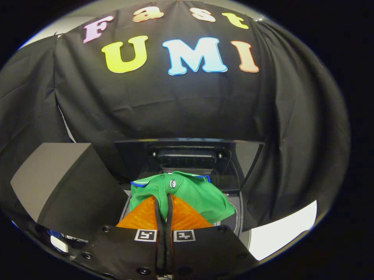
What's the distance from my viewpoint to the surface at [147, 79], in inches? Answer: 26.4
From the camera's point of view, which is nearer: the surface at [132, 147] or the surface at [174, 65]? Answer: surface at [132, 147]
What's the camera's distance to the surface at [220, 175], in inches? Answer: 12.7
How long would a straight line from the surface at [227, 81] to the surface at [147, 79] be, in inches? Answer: 19.1
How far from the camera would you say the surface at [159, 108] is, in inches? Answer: 29.9
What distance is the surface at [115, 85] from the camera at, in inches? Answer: 25.9
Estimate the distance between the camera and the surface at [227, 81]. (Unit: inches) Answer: 26.8
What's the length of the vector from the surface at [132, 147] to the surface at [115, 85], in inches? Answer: 25.6
